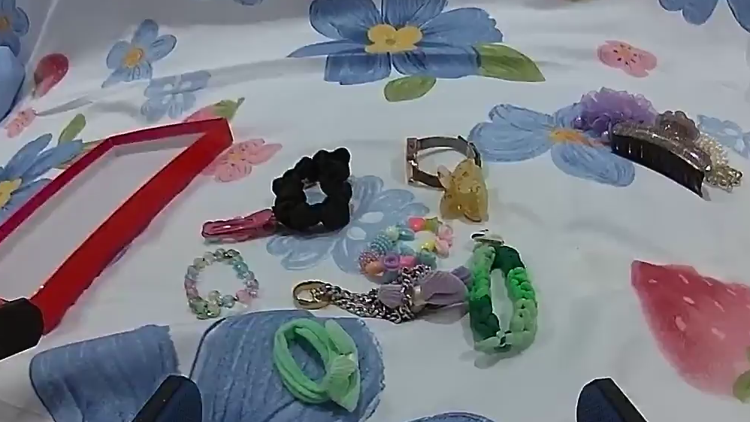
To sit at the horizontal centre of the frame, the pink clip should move right.
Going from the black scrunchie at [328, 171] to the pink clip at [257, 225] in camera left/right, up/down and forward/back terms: 0.048 m left, 0.041 m down and 0.022 m back.
